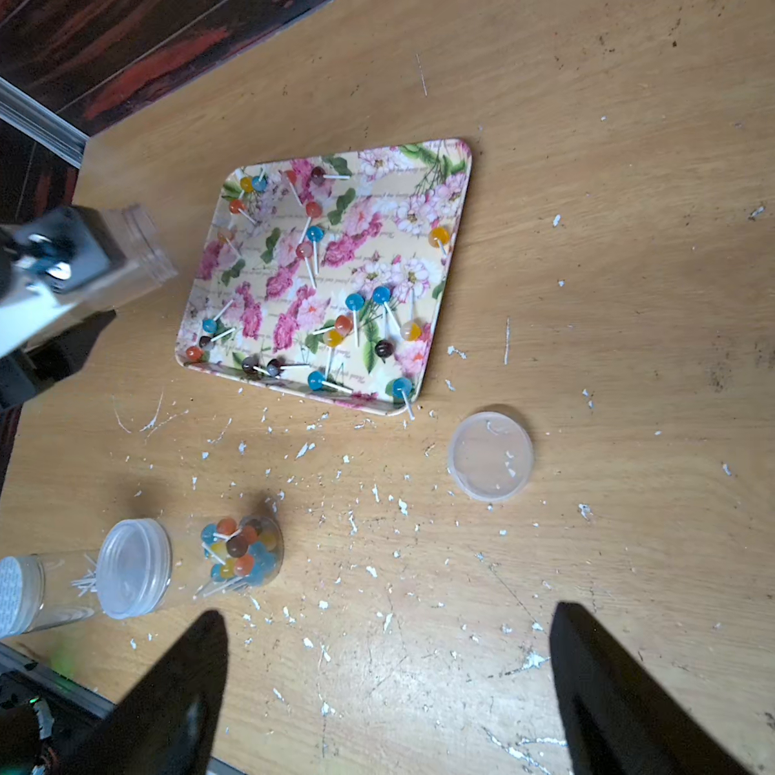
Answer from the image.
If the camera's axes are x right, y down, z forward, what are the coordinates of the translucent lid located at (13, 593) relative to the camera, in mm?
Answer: (-275, 146, 323)
